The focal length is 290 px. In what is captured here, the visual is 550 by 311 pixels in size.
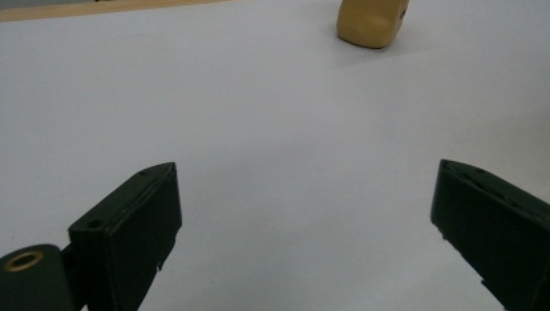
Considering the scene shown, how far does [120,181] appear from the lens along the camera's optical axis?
17.8 centimetres

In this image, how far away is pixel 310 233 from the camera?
162mm

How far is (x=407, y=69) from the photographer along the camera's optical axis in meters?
0.286

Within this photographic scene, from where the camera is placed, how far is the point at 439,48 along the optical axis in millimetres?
321

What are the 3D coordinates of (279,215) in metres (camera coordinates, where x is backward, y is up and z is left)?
(-0.168, -0.035, -0.003)

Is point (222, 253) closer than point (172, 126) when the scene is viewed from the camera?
Yes

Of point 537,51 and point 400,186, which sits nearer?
point 400,186

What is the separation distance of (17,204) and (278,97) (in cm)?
18.7

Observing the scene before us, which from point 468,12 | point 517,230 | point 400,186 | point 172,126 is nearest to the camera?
point 517,230

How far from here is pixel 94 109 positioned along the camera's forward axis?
0.220 m

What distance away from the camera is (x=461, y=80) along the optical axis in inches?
10.99

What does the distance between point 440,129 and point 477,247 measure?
0.177 m

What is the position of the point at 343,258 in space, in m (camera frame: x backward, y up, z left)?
(-0.153, -0.055, -0.036)

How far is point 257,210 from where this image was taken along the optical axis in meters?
0.170

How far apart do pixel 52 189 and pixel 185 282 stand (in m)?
0.104

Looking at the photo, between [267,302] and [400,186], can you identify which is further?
[400,186]

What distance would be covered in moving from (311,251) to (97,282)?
0.372 feet

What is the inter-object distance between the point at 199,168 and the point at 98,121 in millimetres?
91

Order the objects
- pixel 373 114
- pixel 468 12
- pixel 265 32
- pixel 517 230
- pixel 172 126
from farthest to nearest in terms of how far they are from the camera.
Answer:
pixel 468 12
pixel 265 32
pixel 373 114
pixel 172 126
pixel 517 230

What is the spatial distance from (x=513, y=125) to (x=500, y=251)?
0.741 ft

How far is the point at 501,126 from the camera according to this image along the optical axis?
235 millimetres

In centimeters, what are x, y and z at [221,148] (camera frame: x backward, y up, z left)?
(-20.1, 0.5, 3.8)

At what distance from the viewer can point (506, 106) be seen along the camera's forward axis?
10.02 inches
